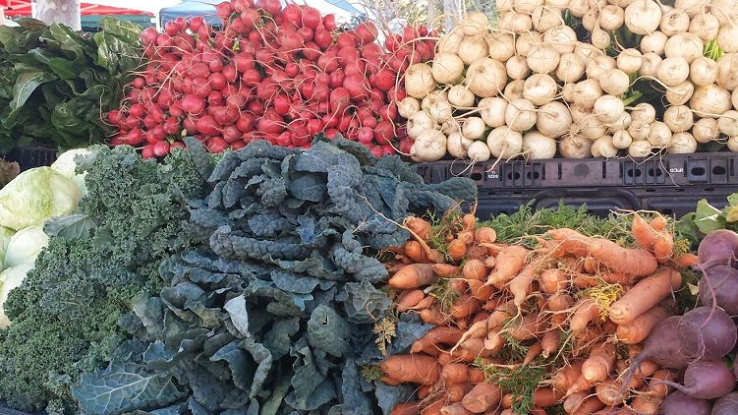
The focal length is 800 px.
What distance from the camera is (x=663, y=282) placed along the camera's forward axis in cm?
208

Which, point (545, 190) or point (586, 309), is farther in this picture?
point (545, 190)

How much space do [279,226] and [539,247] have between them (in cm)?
72

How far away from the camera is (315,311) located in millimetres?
2102

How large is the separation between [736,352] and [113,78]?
3.17m

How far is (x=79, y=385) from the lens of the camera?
222 cm

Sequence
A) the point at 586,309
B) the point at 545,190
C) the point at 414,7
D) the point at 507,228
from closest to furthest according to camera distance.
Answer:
the point at 586,309
the point at 507,228
the point at 545,190
the point at 414,7

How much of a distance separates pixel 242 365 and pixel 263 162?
2.05 feet

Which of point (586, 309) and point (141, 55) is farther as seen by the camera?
point (141, 55)

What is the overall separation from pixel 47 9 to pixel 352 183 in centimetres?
415

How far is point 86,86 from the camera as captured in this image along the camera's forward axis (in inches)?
158

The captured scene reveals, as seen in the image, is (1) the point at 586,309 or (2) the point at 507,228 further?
(2) the point at 507,228

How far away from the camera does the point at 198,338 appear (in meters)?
2.16

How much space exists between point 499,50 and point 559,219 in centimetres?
112

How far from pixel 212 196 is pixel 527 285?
0.97m

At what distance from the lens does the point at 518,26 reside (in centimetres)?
326

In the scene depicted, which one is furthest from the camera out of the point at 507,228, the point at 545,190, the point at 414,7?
the point at 414,7

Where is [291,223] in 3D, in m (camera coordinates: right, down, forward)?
(-0.23, 0.05, 2.33)

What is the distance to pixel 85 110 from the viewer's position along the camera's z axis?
399cm

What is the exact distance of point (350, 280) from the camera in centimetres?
226

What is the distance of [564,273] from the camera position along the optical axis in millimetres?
2108

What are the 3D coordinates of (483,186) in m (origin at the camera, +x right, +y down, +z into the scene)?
(0.45, -0.08, 3.20)

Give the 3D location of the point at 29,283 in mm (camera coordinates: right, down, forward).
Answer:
(-1112, 250, 2560)
